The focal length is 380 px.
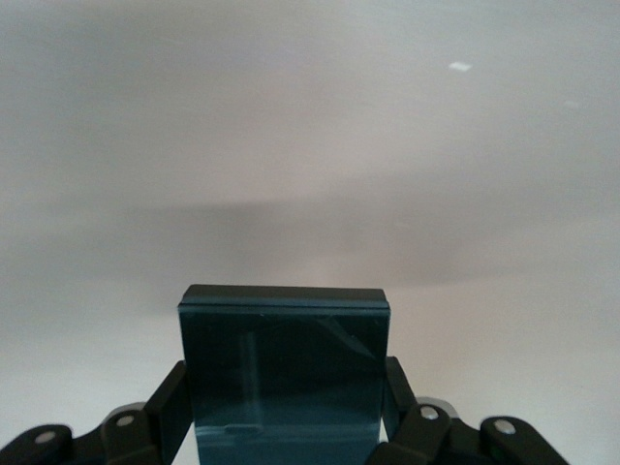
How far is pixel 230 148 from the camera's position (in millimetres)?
205

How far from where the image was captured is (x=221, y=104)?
0.192m

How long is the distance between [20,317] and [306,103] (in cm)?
24.6

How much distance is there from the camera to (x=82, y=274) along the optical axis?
24.4cm

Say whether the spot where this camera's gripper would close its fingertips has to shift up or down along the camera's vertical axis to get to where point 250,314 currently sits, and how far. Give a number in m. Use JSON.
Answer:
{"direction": "up", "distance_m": 0.034}

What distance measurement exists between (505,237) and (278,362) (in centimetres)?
19.4

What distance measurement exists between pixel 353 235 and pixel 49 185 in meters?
0.179

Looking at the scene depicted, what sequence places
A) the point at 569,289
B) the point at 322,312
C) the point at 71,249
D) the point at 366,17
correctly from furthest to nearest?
the point at 569,289
the point at 71,249
the point at 366,17
the point at 322,312

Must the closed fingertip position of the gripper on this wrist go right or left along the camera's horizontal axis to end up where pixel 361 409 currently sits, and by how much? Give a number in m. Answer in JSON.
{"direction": "right", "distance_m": 0.028}

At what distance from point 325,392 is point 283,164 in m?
0.128

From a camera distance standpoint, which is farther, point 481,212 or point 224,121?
point 481,212

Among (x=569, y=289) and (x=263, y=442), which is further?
(x=569, y=289)

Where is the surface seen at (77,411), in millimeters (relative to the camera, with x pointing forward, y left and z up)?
(322, 204, -154)

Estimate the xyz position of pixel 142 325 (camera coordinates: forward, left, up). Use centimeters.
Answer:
(27.3, 12.4, -6.7)

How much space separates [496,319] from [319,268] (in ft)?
0.503

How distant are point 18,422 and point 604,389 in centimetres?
54.0

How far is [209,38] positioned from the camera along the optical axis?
17.5cm

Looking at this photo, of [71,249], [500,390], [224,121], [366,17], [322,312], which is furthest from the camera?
[500,390]

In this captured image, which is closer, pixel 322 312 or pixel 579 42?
pixel 322 312

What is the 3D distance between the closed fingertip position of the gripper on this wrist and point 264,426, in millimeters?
33

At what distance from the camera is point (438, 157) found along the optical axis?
21.6 centimetres

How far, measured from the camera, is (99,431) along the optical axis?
10.5 centimetres

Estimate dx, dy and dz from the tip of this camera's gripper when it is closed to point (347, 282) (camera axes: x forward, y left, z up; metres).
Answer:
(0.099, -0.035, 0.026)

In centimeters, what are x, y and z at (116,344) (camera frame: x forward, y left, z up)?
(28.1, 14.8, -8.3)

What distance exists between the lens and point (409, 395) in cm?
12.1

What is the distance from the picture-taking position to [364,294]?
0.127m

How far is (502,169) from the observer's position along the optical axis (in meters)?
0.223
